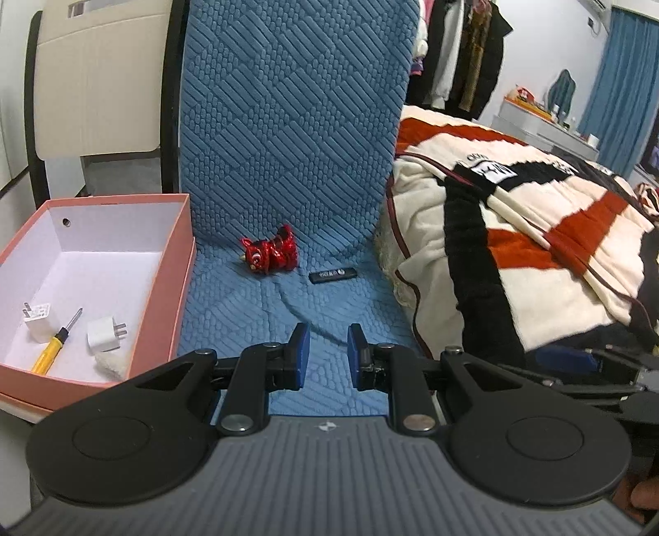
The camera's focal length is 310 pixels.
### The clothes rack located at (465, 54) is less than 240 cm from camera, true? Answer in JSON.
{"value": true}

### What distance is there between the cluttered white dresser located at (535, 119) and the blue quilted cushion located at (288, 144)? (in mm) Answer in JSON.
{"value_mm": 2121}

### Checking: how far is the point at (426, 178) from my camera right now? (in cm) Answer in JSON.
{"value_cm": 51}

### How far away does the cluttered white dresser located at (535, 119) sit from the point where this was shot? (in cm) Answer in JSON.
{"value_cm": 168}

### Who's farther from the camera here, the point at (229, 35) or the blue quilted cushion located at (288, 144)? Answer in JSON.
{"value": "blue quilted cushion located at (288, 144)"}

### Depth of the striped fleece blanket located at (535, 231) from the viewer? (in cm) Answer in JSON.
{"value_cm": 38}

